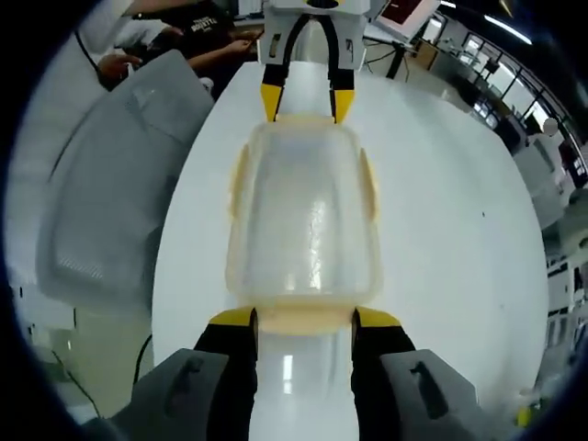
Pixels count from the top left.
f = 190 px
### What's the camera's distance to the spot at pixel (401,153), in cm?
That's 31.2 cm.

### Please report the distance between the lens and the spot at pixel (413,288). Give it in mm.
The spot at pixel (413,288) sits about 219 mm away.

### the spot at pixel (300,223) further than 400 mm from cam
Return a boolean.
false

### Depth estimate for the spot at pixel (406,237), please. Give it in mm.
Around 247 mm.

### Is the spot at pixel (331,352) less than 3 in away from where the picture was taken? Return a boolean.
false

